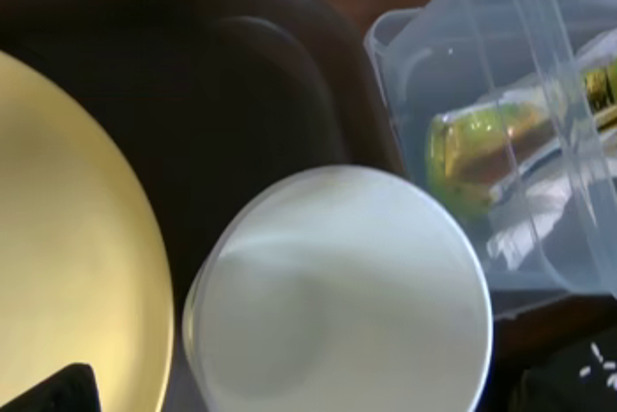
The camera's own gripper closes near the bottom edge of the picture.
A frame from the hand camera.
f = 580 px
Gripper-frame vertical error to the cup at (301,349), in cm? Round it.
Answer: 6 centimetres down.
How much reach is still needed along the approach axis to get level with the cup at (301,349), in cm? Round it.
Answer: About 8 centimetres.
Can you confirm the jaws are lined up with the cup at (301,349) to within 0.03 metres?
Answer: Nope.
